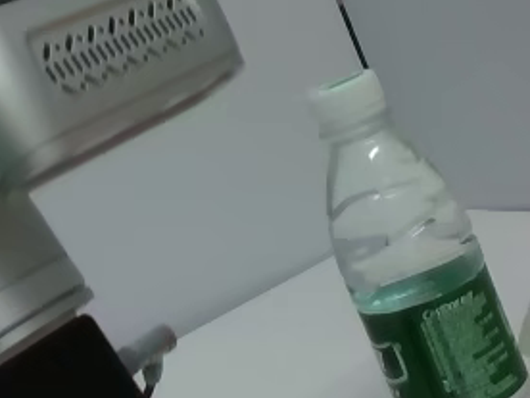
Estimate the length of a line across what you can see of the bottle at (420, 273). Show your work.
True size: about 5.7 cm
Opposite edges: (354, 300), (479, 250)
Size in the image = sqrt((479 - 354)^2 + (300 - 250)^2) = 135 px
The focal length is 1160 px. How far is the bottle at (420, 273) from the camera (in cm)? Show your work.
Depth = focal length * true size / size in the image = 1160 * 5.7 / 135 = 49.0 cm
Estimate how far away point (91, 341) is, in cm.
34.0
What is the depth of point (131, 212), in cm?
90.0
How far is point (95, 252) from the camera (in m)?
0.892
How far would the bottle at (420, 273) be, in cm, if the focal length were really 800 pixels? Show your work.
Depth = focal length * true size / size in the image = 800 * 5.7 / 135 = 33.8 cm
